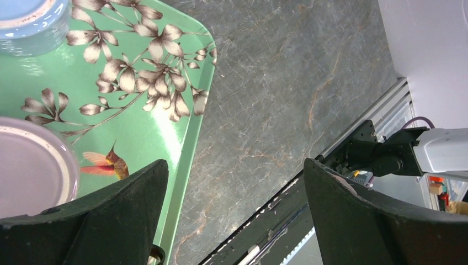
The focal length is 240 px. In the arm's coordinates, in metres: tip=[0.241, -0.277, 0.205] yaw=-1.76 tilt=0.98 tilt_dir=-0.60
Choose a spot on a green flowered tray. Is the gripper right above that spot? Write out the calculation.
Green flowered tray: at (114, 90)
Going straight down, the gripper lands at: (163, 145)
Error right in the image ≈ -0.057 m
Error up in the image ≈ 0.068 m
Image right, in the arm's axes = (cos(yaw), sin(yaw)) = (cos(-1.76), sin(-1.76)) = (-0.188, -0.982)
Image up, in the arm's axes = (-sin(yaw), cos(yaw)) = (0.982, -0.188)
Move = error right × image right + error up × image up = -0.057 × (-0.188, -0.982) + 0.068 × (0.982, -0.188) = (0.077, 0.043) m
Goal = tip + move = (0.241, -0.277) + (0.077, 0.043) = (0.318, -0.234) m
Length of the move = √(0.077² + 0.043²) = 0.088 m
Lined up (within 0.02 m)? 0.088 ≥ 0.02, so no
